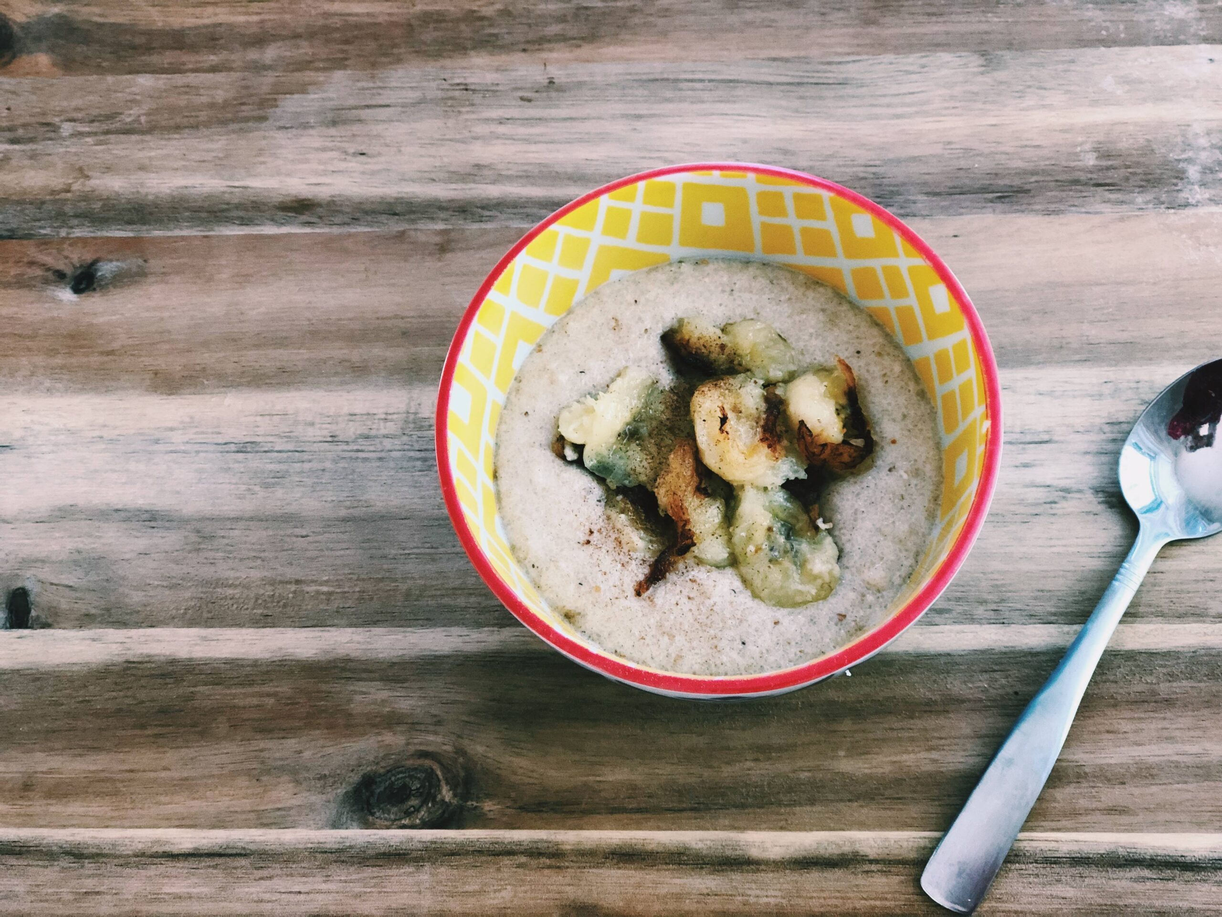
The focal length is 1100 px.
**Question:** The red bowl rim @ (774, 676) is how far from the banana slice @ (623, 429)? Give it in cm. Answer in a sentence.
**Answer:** Going straight from the banana slice @ (623, 429) to the red bowl rim @ (774, 676) covers 7.1 centimeters.

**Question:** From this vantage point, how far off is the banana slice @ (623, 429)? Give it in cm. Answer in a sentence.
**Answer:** The camera is separated from the banana slice @ (623, 429) by 26.4 centimeters.

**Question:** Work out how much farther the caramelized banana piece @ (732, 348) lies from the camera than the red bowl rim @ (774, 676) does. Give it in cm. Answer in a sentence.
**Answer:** Along the depth axis, the caramelized banana piece @ (732, 348) lies beyond the red bowl rim @ (774, 676) by 4.2 centimeters.

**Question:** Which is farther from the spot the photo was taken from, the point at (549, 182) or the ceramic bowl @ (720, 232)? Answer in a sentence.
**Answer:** Between the point at (549, 182) and the ceramic bowl @ (720, 232), the object deeper in the scene is the point at (549, 182).

